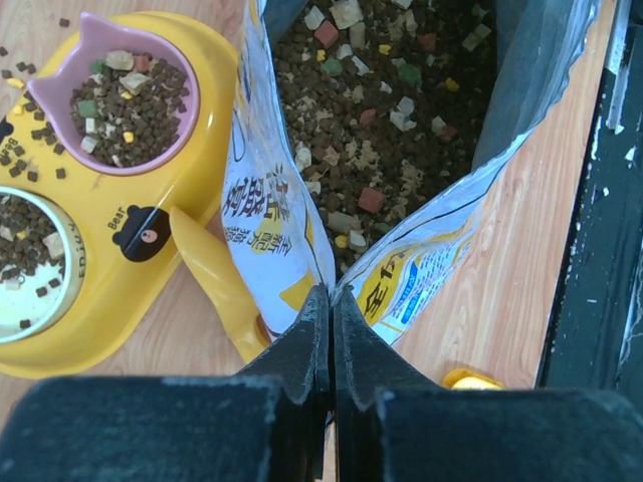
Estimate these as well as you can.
Q: Depth difference? pixel (153, 131) vs. pixel (411, 196). (in cm)
A: 11.8
Q: Please determine how far apart pixel (637, 387) and pixel (243, 363) are. (in cm)
A: 36.8
Q: Work out how far pixel (71, 135) is from the camera's viewpoint. (in cm)
A: 38.4
Q: What depth would a depth sensor at the camera report for pixel (243, 363)? (in cm)
A: 40.7
Q: Compute the norm of the vector from pixel (411, 196) to pixel (71, 135). (in cm)
A: 30.3
Q: distance camera pixel (637, 387)
(in cm)
A: 38.9
Q: Between pixel (93, 136) and pixel (515, 296), how far is it? (in cm)
A: 40.9
